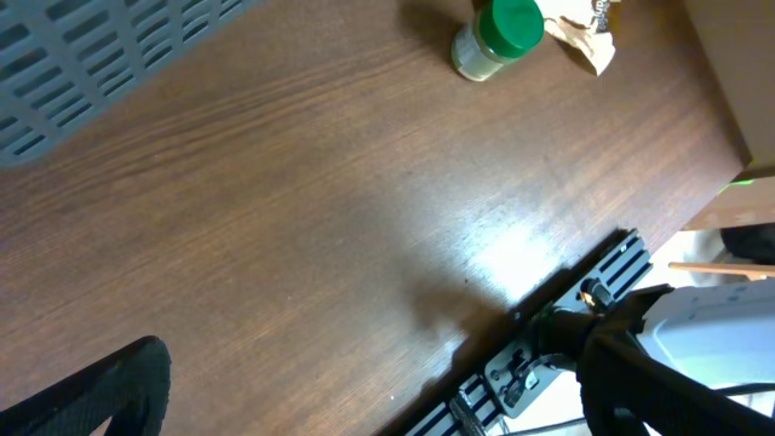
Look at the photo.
[INFO] the green-lidded jar alignment move from the gripper's centerline: right: 11.2 centimetres / up: 6.5 centimetres
[INFO] gripper advance to level with the green-lidded jar: 35.8 centimetres
